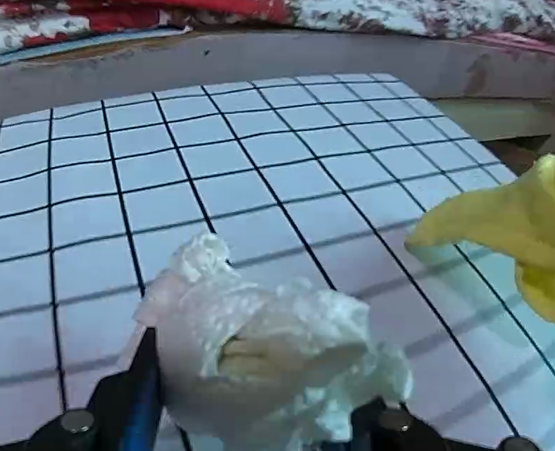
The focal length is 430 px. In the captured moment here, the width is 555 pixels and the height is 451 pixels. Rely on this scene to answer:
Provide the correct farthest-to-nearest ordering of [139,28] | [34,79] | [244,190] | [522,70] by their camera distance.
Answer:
[522,70], [139,28], [34,79], [244,190]

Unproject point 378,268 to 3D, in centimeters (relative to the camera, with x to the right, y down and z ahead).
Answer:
(5.6, 2.3, 23.1)

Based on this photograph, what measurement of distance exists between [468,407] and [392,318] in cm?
6.0

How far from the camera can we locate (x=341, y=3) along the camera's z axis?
456 mm

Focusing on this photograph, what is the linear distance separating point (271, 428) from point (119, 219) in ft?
0.600

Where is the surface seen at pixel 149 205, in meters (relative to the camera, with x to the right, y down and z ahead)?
(-0.076, -0.012, 0.248)

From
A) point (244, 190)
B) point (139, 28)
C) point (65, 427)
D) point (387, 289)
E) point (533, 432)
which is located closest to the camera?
point (65, 427)

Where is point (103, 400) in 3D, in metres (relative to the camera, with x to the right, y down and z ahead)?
(-0.035, 0.036, 0.078)

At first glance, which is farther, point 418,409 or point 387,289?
point 387,289

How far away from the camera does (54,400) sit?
0.152 m

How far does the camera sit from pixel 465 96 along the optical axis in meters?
0.641

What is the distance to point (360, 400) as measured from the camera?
0.083 metres

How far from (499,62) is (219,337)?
2.364 feet

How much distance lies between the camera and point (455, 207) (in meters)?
0.199

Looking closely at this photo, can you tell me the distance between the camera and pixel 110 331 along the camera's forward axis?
0.182m

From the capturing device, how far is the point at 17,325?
0.175 m

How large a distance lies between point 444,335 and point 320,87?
0.895ft

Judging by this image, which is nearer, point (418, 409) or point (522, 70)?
point (418, 409)

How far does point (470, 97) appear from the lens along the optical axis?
652 millimetres

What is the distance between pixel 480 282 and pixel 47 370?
23.1 cm

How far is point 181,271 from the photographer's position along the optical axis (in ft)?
0.373

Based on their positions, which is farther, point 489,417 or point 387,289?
point 387,289

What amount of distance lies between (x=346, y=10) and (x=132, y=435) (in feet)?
1.587
